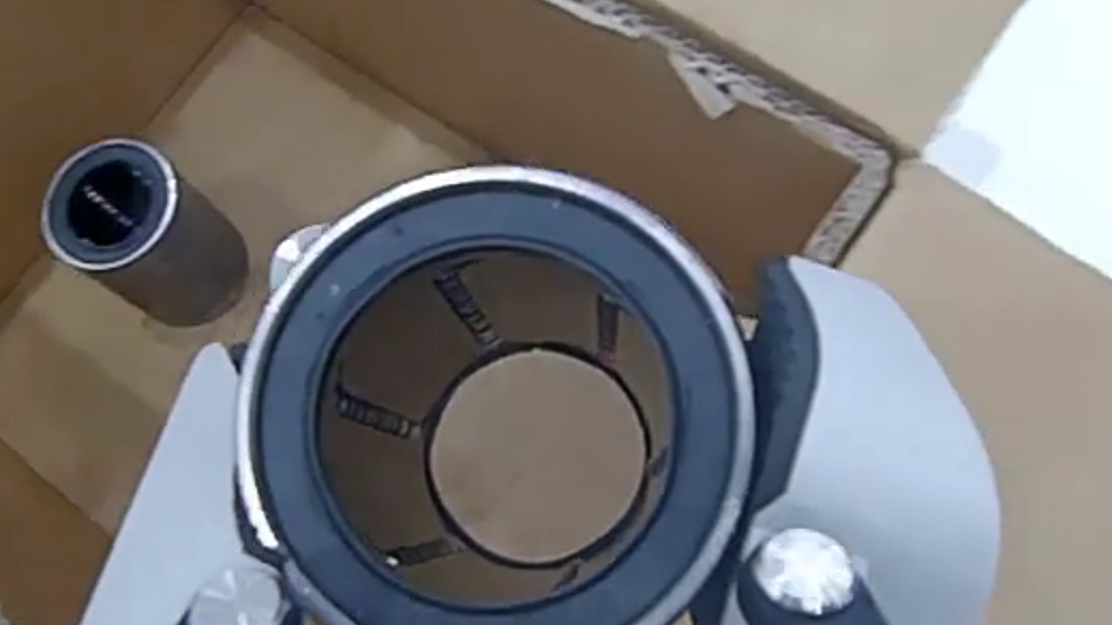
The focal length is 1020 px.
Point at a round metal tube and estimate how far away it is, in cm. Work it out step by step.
Pixel: (174, 277)
Opposite edges: (66, 163), (219, 315)
Span in the image = sqrt((219 - 66)**2 + (315 - 163)**2) = 216 px
True span ~ 7.9 cm
Depth = focal length * true span / span in the image = 1020 * 7.9 / 216 = 37.3 cm
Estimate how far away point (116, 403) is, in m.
0.418
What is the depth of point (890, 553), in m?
0.086
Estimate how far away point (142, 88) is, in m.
0.437
